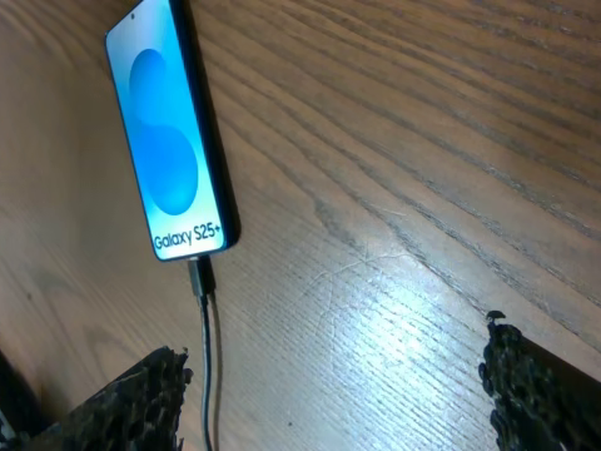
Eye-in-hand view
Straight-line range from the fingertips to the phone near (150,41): 9 inches.
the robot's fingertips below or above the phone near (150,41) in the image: Below.
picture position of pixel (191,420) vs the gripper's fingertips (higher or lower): Lower.
